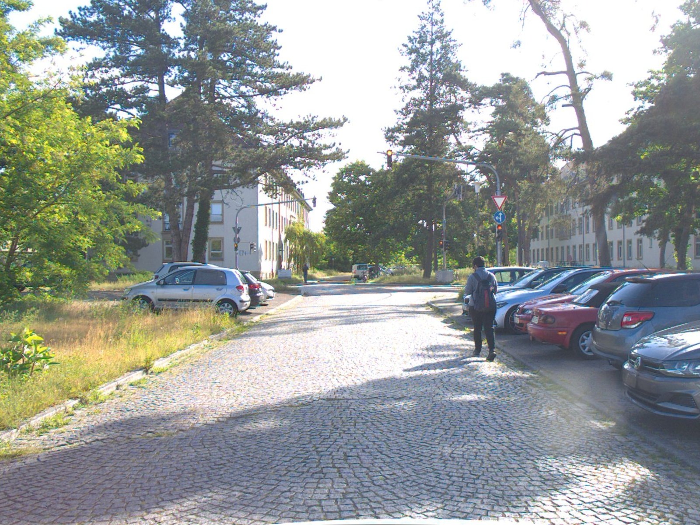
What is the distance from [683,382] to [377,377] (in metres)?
4.28

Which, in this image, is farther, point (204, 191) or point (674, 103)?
point (204, 191)

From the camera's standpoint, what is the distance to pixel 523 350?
1308 cm

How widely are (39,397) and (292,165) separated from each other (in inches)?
1252

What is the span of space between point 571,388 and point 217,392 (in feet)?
14.9

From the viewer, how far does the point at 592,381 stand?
31.8ft

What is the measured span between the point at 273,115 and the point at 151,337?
2962 centimetres

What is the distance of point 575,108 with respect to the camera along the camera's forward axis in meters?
36.7

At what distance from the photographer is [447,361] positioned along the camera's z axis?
37.8ft

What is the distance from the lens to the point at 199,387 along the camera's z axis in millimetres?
9384

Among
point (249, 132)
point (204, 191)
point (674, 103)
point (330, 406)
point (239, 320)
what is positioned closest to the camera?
point (330, 406)

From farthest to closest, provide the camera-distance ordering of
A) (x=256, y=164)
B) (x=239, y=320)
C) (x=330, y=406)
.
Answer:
(x=256, y=164), (x=239, y=320), (x=330, y=406)

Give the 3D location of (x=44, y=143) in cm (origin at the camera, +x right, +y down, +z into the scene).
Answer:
(-808, -302, 1904)

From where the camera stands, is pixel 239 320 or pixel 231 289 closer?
pixel 239 320

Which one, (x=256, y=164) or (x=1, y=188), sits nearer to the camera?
(x=1, y=188)

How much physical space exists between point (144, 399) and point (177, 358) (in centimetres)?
392

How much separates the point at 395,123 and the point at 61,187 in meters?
50.5

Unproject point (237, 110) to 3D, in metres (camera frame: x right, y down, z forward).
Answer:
(-7.08, -9.11, 44.65)

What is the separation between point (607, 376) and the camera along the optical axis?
32.7 ft

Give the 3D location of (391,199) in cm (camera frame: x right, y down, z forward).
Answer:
(382, -554, 6468)

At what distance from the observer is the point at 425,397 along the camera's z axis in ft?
27.3

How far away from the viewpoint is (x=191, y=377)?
1022 centimetres

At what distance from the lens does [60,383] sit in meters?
8.54
